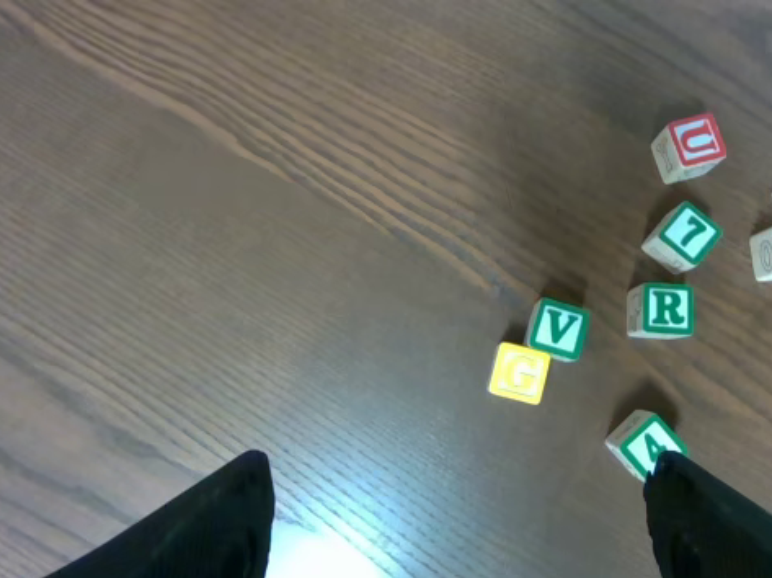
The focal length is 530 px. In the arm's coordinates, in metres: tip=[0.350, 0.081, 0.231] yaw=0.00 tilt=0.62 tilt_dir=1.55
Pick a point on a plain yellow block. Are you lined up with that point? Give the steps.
Plain yellow block: at (523, 364)
Where the gripper would land if it went straight down: (448, 413)
Error right in the image ≈ 0.042 m
Error up in the image ≈ 0.029 m
Image right, in the arm's axes = (cos(yaw), sin(yaw)) = (cos(0.00), sin(0.00)) = (1.000, 0.000)
Image up, in the arm's axes = (-sin(yaw), cos(yaw)) = (0.000, 1.000)
Move = error right × image right + error up × image up = 0.042 × (1.000, 0.000) + 0.029 × (0.000, 1.000) = (0.042, 0.029) m
Target = tip + move = (0.350, 0.081) + (0.042, 0.029) = (0.392, 0.110) m
Distance to move = √(0.042² + 0.029²) = 0.051 m
Lined up (within 0.02 m)? 0.051 ≥ 0.02, so no
